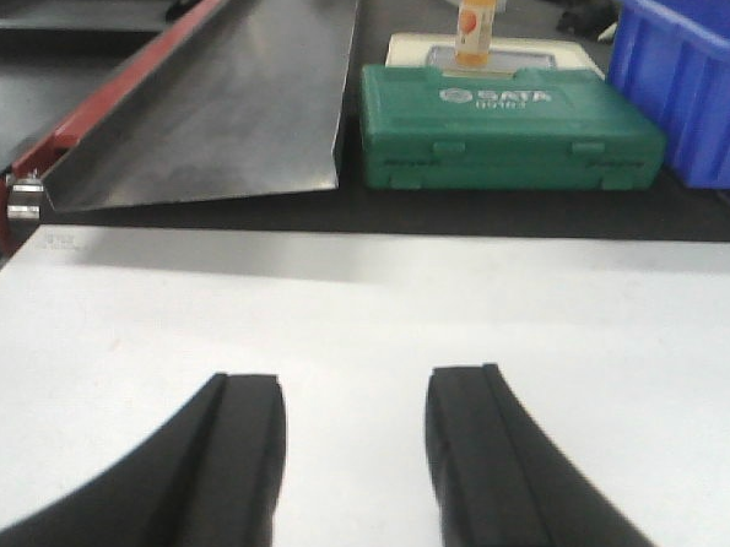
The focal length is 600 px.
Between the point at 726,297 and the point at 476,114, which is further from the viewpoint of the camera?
the point at 476,114

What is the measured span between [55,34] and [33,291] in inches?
43.75

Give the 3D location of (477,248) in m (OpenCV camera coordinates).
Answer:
(0.126, -0.028, 0.677)

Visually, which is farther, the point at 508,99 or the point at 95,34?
the point at 95,34

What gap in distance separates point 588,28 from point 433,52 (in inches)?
17.09

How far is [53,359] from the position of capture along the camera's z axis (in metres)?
0.51

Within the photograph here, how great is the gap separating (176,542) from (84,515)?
11 millimetres

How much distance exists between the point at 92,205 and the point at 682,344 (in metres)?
0.58

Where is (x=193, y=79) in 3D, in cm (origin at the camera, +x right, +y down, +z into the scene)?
(-27.3, -31.0, 95.4)

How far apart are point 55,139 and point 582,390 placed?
711mm

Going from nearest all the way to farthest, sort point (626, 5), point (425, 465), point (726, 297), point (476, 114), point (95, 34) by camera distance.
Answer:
point (425, 465) < point (726, 297) < point (476, 114) < point (626, 5) < point (95, 34)

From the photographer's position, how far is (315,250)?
2.178 feet

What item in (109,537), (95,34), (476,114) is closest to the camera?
(109,537)

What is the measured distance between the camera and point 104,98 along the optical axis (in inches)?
35.54

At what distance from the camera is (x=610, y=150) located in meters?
0.68

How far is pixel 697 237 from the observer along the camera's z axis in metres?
0.70

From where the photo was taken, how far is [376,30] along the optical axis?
134.3cm

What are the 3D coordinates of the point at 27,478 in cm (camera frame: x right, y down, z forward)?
(-23.1, 14.1, 42.0)

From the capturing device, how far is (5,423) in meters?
0.46

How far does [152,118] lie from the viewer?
2.658 ft

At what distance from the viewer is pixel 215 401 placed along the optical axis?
10.4cm

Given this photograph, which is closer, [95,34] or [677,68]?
[677,68]

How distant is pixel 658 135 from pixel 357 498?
0.53 meters
